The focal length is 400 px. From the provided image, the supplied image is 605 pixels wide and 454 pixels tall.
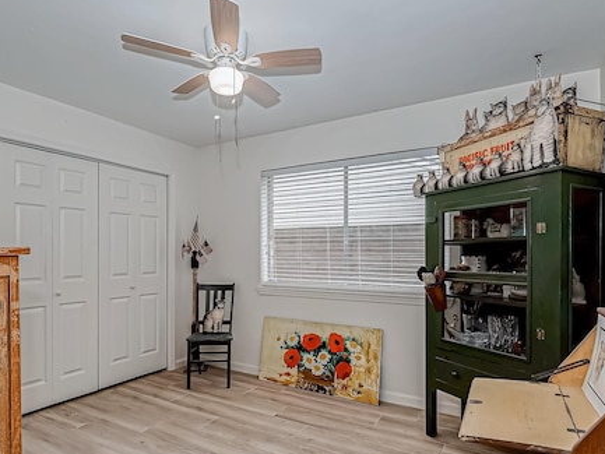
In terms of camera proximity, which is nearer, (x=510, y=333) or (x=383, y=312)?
(x=510, y=333)

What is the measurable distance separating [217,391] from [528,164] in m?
2.94

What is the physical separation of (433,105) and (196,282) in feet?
9.32

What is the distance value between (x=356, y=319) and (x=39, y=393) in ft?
8.69

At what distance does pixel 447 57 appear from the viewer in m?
2.55

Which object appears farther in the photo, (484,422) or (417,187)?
(417,187)

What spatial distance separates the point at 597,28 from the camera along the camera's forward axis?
2.28m

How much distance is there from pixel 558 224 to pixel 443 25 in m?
1.19

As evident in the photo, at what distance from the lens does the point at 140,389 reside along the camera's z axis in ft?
11.4

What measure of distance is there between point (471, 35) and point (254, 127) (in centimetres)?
207

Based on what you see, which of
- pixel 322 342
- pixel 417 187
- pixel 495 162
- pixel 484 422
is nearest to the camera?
pixel 484 422

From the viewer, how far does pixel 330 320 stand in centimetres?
367

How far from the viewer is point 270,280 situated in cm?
405

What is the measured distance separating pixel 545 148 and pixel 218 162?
3.08m

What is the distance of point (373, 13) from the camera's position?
203cm

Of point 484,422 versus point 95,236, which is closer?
point 484,422

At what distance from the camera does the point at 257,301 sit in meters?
4.03

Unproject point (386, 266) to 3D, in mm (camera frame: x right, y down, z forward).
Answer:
(702, 335, 3477)

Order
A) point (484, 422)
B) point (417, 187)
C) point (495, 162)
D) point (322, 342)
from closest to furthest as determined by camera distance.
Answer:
point (484, 422)
point (495, 162)
point (417, 187)
point (322, 342)

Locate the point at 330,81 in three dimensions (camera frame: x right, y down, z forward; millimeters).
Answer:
(185, -1029, 2827)

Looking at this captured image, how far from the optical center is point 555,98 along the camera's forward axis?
2164 mm

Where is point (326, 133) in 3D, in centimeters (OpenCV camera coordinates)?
(21, -88, 374)

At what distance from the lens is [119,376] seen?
358 centimetres
